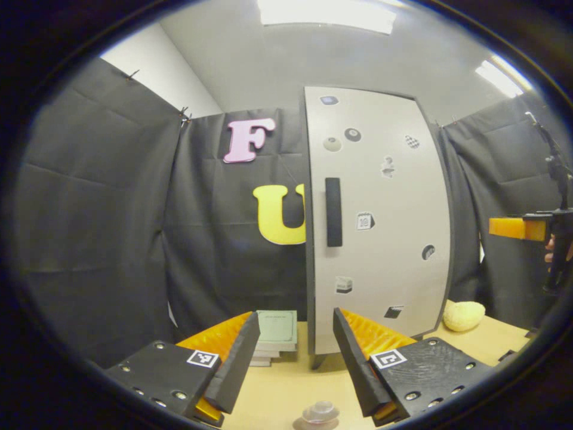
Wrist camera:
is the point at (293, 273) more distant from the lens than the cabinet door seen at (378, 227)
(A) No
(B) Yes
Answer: (B) Yes
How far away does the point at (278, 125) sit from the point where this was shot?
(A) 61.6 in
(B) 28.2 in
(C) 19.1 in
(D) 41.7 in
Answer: (D) 41.7 in
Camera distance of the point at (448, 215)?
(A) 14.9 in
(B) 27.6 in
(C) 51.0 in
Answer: (A) 14.9 in
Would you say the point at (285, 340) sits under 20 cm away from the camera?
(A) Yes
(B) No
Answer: (B) No
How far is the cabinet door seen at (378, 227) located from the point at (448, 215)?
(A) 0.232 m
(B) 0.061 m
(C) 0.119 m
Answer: (A) 0.232 m
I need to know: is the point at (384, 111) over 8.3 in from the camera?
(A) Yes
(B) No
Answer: (A) Yes
